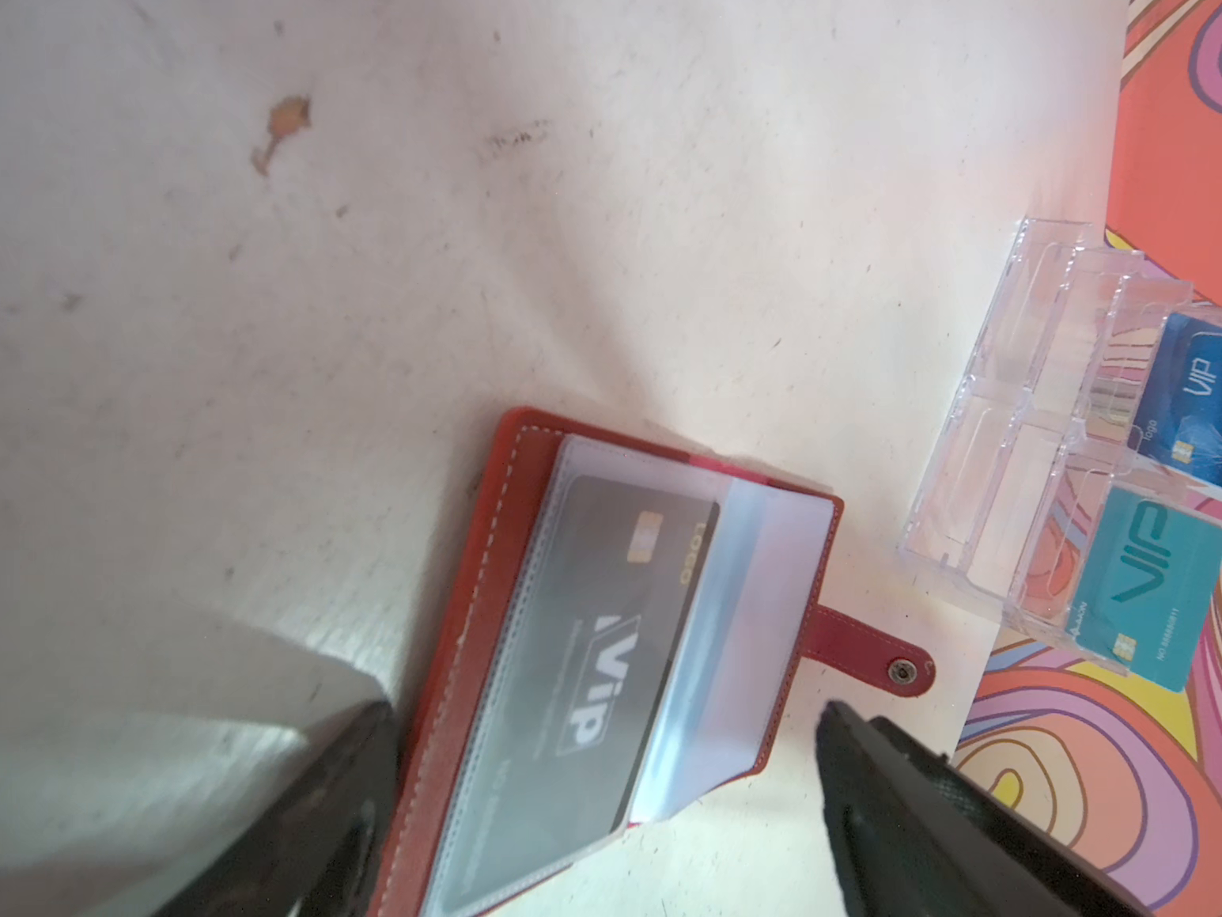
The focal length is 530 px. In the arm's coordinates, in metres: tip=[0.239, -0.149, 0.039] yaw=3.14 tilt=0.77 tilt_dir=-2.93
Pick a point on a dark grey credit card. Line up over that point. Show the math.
Dark grey credit card: pixel (546, 790)
Going straight down, the gripper lands at: (544, 678)
Gap right in the image ≈ 0.000 m
Gap up in the image ≈ -0.028 m
Image right, in the arm's axes = (cos(yaw), sin(yaw)) = (cos(3.14), sin(3.14)) = (-1.000, 0.002)
Image up, in the arm's axes = (-sin(yaw), cos(yaw)) = (-0.002, -1.000)
Move = gap right × image right + gap up × image up = 0.000 × (-1.000, 0.002) + (-0.028) × (-0.002, -1.000) = (0.000, 0.028) m
Target = tip + move = (0.239, -0.149) + (0.000, 0.028) = (0.239, -0.121) m
Distance to move = √(0.000² + 0.028²) = 0.028 m
Already lined up (within 0.02 m)? 0.028 ≥ 0.02, so no
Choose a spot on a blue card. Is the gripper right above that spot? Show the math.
Blue card: pixel (1211, 368)
Going straight down, the gripper lands at: (544, 678)
Gap right in the image ≈ 0.401 m
Gap up in the image ≈ 0.016 m
Image right, in the arm's axes = (cos(yaw), sin(yaw)) = (cos(3.14), sin(3.14)) = (-1.000, 0.002)
Image up, in the arm's axes = (-sin(yaw), cos(yaw)) = (-0.002, -1.000)
Move = gap right × image right + gap up × image up = 0.401 × (-1.000, 0.002) + 0.016 × (-0.002, -1.000) = (-0.401, -0.015) m
Target = tip + move = (0.239, -0.149) + (-0.401, -0.015) = (-0.162, -0.164) m
Distance to move = √((-0.401)² + (-0.015)²) = 0.401 m
Lined up (within 0.02 m)? 0.401 ≥ 0.02, so no
